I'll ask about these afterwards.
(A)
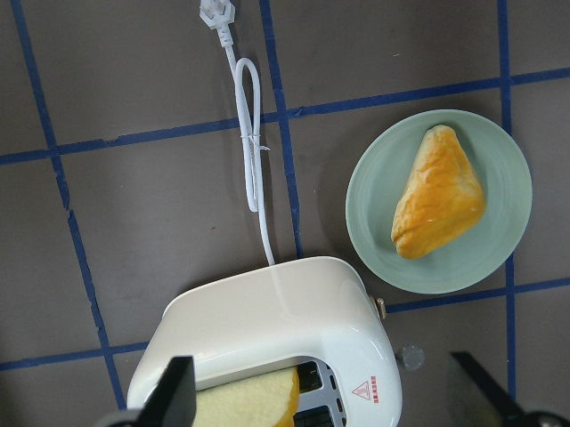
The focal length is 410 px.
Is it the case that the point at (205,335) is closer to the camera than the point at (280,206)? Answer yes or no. yes
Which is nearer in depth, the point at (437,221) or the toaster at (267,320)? toaster at (267,320)
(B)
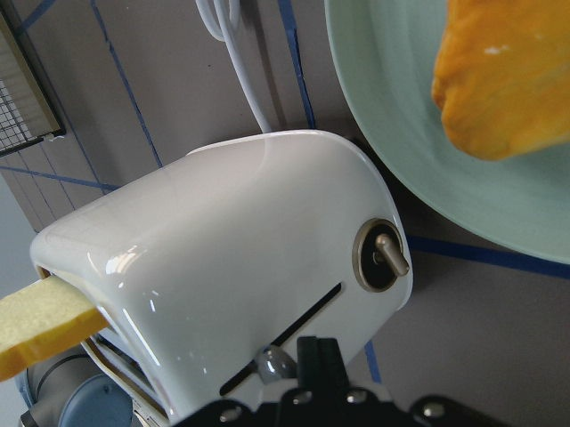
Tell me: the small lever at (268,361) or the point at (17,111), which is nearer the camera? small lever at (268,361)
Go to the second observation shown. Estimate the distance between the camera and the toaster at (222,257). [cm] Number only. 17.1
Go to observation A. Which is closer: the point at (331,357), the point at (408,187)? point at (331,357)
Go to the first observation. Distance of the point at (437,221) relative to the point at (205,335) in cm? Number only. 25.1
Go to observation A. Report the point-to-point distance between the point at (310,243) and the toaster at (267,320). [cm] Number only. 13.9
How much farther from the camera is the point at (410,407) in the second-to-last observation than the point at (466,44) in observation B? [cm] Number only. 38.3
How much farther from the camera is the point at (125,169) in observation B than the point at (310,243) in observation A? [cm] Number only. 7.6
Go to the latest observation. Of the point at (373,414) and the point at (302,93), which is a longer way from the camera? point at (302,93)
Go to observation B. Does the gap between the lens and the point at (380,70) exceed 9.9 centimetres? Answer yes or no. yes
